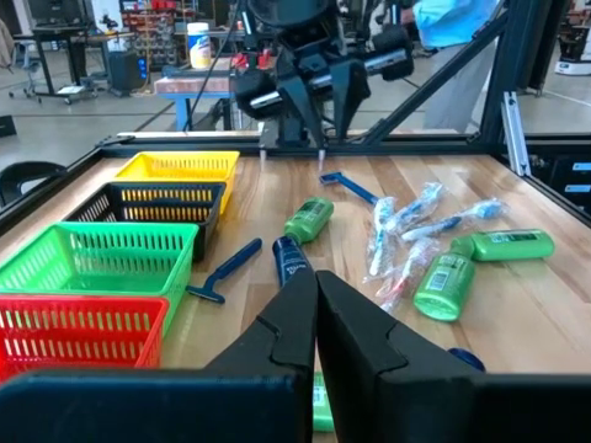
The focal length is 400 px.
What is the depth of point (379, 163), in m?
0.708
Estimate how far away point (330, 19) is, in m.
0.383
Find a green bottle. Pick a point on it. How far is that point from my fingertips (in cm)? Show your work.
Where the fingertips would meet: pixel (314, 295), depth ≈ 11.0 cm
Green bottle: pixel (308, 220), depth ≈ 46.7 cm
Forward = object depth - fingertip depth = 46.7 - 11.0 = 35.7 cm
Right of the fingertips ≈ 2.7 cm
Down from the fingertips ≈ -2.4 cm
Straight-line distance = √(forward² + right² + down²) = √(35.7² + 2.7² + (-2.4)²) = 35.9 cm
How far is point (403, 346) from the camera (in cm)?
6.5
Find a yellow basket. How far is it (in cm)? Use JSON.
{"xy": [177, 165], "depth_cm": 61.1}
